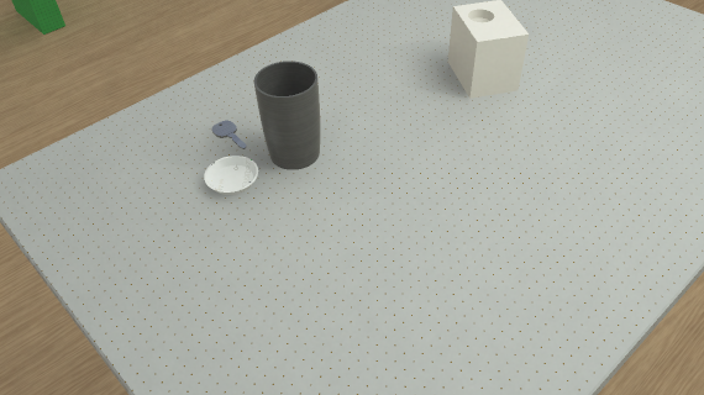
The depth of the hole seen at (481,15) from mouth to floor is 1.1 cm.
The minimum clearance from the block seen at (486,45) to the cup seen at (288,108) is 19.6 cm.
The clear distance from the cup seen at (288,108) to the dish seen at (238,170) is 1.9 cm.
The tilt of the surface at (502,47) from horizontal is 90°.
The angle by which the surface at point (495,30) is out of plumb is 90°.
